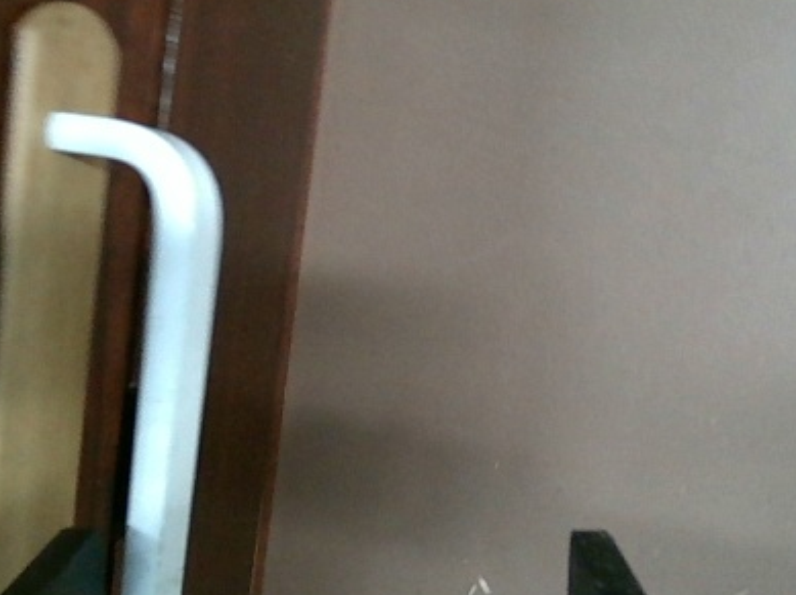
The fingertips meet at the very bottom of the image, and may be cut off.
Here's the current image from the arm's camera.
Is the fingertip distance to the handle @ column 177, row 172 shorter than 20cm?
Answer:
yes
